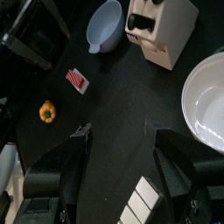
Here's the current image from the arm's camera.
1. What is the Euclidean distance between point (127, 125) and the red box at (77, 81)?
About 19.6 centimeters.
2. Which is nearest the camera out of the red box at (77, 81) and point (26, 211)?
Point (26, 211).
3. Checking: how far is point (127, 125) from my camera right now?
About 32.0 centimeters.
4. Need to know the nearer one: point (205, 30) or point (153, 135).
Point (153, 135).
